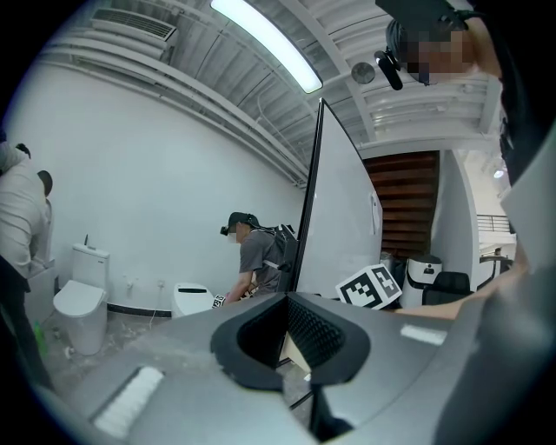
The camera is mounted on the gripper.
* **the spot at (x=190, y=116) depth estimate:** 1.30 m
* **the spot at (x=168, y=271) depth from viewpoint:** 1.16 m
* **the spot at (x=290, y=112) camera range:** 1.47 m
